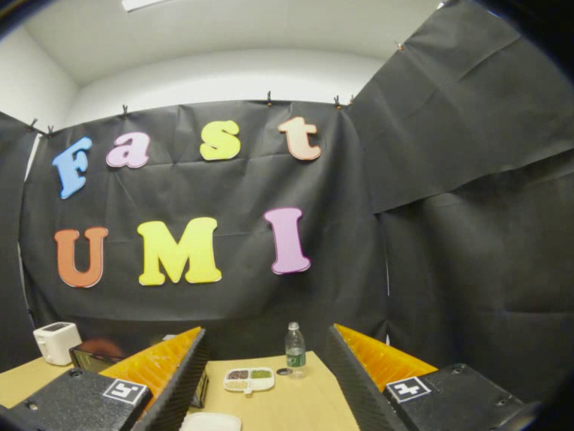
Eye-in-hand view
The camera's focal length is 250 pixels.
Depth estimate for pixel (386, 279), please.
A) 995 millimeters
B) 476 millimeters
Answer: A
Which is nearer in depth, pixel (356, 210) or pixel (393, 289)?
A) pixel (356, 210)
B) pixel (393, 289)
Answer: B
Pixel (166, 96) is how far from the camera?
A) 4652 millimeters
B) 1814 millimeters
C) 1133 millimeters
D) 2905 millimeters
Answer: C
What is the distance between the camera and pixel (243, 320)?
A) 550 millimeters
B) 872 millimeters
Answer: B
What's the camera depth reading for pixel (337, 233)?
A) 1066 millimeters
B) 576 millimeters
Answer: A
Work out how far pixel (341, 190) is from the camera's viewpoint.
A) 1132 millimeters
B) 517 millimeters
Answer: A
